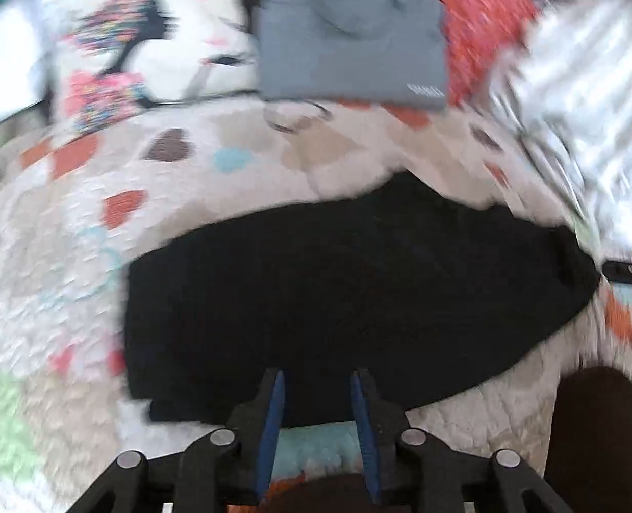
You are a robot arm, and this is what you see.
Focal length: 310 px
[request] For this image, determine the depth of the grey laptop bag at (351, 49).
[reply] 0.468 m
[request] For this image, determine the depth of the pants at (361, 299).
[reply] 0.241 m
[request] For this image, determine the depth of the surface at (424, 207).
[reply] 0.321 m
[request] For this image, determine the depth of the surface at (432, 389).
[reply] 0.207 m
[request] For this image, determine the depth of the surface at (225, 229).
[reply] 0.265 m
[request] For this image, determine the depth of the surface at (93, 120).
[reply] 0.367 m
